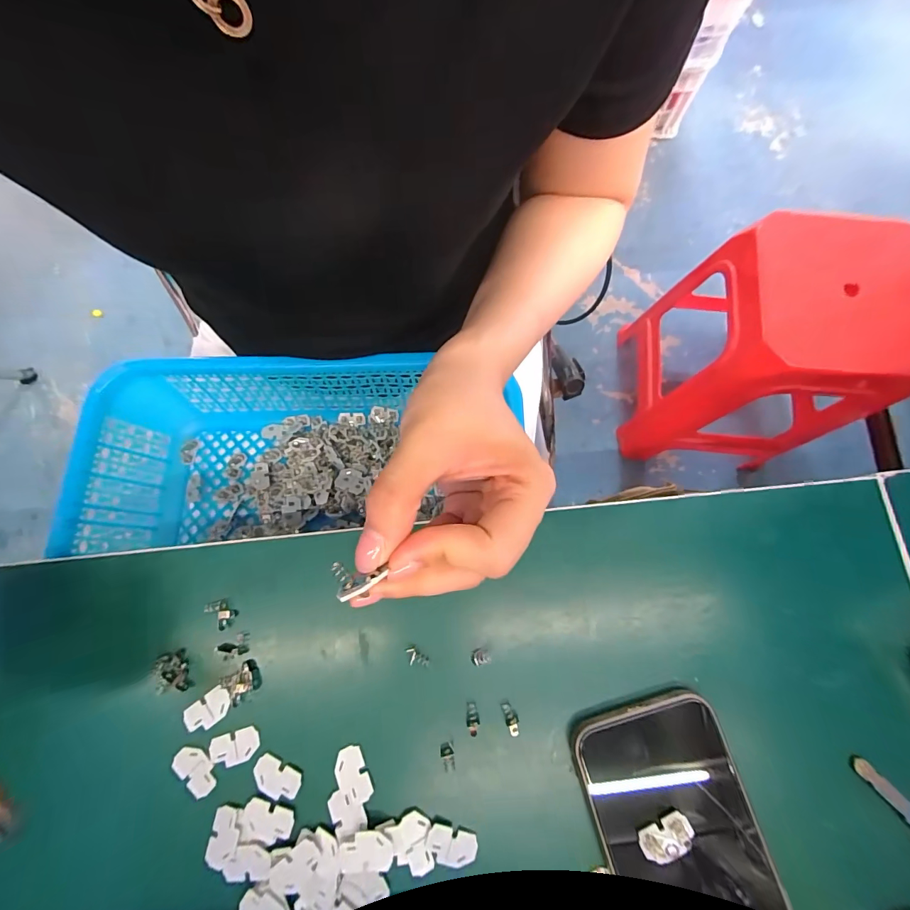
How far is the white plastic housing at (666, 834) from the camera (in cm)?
19.9
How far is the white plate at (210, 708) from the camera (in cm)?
22.3
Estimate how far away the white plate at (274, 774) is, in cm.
21.5
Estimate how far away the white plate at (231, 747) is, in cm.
21.9
